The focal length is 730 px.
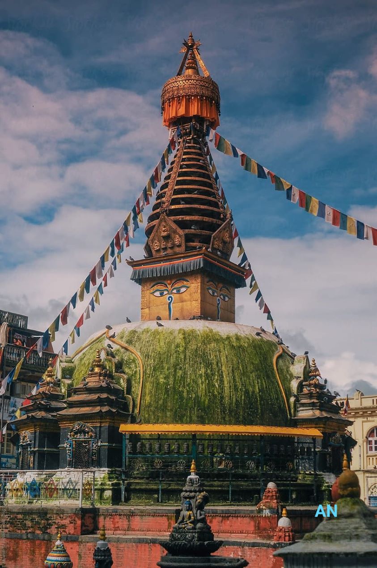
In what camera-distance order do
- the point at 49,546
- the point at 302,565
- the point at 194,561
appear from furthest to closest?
1. the point at 49,546
2. the point at 194,561
3. the point at 302,565

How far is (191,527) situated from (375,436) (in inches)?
1541

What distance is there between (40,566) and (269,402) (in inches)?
404

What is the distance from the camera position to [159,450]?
26344 millimetres

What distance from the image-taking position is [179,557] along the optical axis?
483 inches

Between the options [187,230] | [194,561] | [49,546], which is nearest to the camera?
[194,561]

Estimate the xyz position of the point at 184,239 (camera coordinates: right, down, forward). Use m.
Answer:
(-0.16, -2.00, 32.62)

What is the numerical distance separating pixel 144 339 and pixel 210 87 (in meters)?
14.1

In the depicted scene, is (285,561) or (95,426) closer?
(285,561)

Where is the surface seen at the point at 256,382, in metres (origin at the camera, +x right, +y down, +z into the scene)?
(2.62, 3.78, 28.14)

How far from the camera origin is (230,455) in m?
25.7

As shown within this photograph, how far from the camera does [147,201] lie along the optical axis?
35688 mm

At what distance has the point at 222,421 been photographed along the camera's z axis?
2661cm

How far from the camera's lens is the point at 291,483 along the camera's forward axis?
26.4m

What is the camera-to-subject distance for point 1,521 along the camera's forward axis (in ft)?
79.8

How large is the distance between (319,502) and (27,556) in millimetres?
10640

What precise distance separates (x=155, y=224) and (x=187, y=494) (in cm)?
2027

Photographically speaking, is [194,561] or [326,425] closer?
[194,561]

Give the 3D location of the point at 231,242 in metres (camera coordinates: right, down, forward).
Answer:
(2.04, -1.96, 34.34)

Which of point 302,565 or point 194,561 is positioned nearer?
point 302,565

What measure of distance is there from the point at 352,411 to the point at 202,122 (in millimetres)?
24537

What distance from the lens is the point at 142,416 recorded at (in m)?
27.0

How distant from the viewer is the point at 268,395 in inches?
1109
